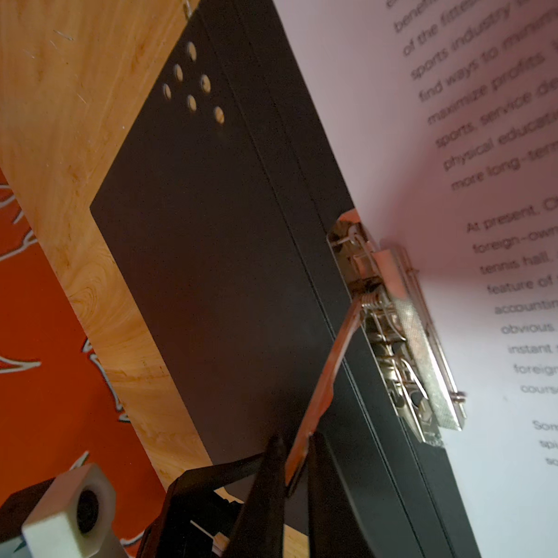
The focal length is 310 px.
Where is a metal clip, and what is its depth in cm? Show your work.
Pixel: (427, 398)
Opposite edges: (353, 212), (440, 428)
Span in pixels = √((440 - 353)² + (428 - 212)²) = 233 px
Actual span ≈ 9.1 cm
Distance = focal length × actual span / span in pixels = 310 × 9.1 / 233 = 12.1 cm
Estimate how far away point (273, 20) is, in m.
0.117
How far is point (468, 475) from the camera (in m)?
0.129
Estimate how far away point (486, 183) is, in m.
0.091
